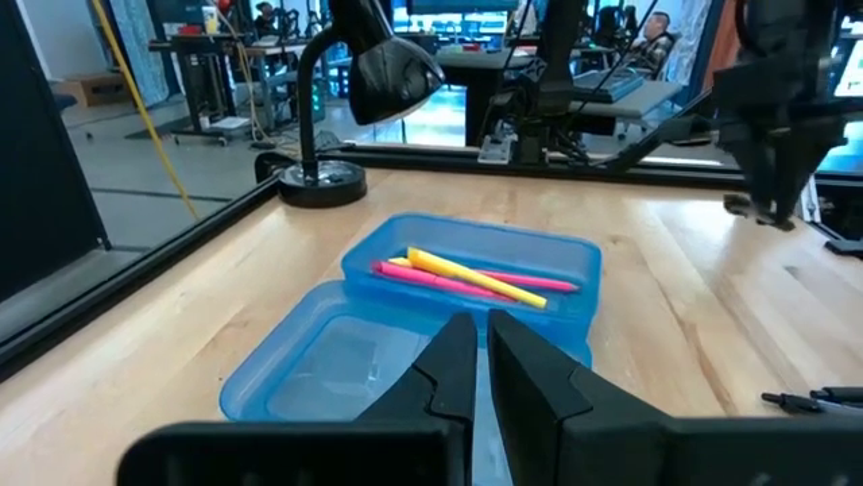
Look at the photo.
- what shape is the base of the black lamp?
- The lamp's base is round, like a thick disc.
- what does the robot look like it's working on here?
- It seems to be packing or unpacking pens or markers in a plastic box.
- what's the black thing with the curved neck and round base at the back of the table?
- a desk lamp
- Please say distance from gripper finger tip until the yellow pencil at (475, 277). Tell me briefly.
- Close to 11.6 inches.
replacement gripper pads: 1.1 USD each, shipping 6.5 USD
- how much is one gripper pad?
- 1.1 USD
